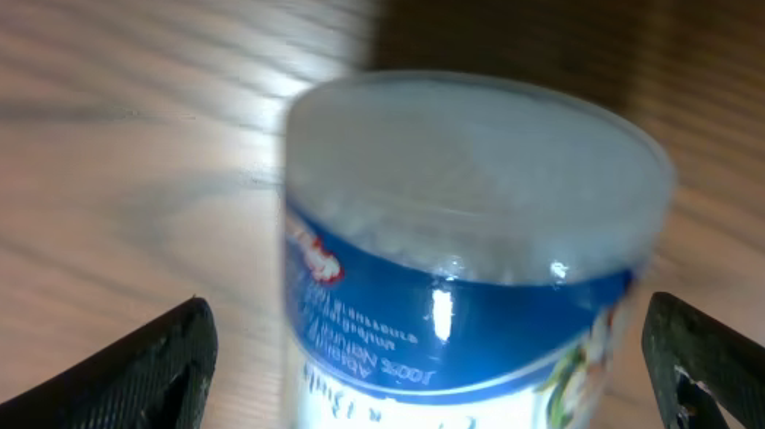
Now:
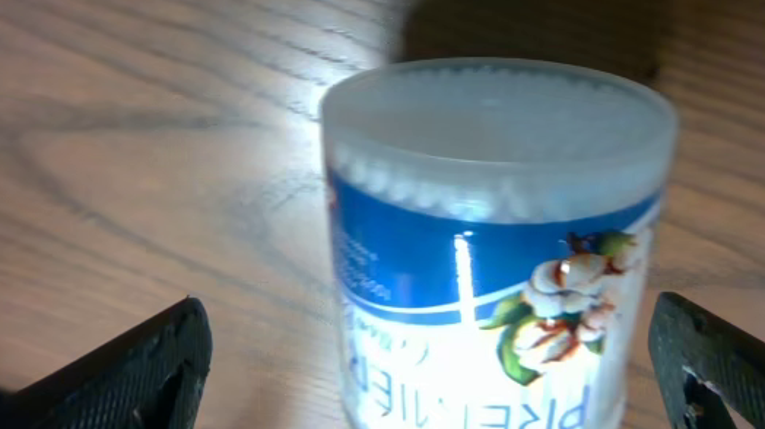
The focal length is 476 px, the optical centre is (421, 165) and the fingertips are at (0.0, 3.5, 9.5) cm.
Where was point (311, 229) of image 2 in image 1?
[220, 233]
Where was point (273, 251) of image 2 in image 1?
[176, 258]
